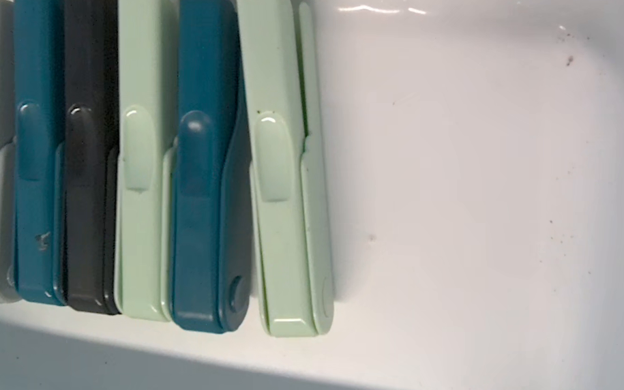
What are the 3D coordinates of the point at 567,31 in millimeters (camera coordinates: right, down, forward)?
(109, -65, 183)

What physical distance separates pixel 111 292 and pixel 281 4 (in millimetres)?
139

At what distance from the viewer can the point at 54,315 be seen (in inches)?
10.31

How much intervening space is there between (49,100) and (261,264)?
118 mm

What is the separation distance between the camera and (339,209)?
0.216m

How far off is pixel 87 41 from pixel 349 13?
0.115m

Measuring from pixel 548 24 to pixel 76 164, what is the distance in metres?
0.213

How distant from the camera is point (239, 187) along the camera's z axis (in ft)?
0.659

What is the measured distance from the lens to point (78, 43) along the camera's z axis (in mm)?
208

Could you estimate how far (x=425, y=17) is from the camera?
0.655 feet

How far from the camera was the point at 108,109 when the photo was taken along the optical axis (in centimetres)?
20.9

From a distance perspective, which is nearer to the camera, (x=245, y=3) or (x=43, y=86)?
(x=245, y=3)

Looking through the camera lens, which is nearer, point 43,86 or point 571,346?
point 571,346

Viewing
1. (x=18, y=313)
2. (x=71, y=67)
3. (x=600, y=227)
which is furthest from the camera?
(x=18, y=313)

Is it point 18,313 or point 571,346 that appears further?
point 18,313

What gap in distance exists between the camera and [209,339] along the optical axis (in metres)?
0.241

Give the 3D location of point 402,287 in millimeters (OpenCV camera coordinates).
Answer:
(43, 40, 211)

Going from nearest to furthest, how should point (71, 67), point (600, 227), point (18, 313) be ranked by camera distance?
point (600, 227) → point (71, 67) → point (18, 313)

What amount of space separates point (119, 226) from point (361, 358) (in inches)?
4.87

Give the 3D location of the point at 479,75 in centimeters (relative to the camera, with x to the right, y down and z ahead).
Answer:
(7.5, -5.0, 19.6)

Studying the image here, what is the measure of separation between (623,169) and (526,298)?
0.214ft

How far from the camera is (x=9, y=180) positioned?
229mm

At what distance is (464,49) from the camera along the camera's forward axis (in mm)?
197
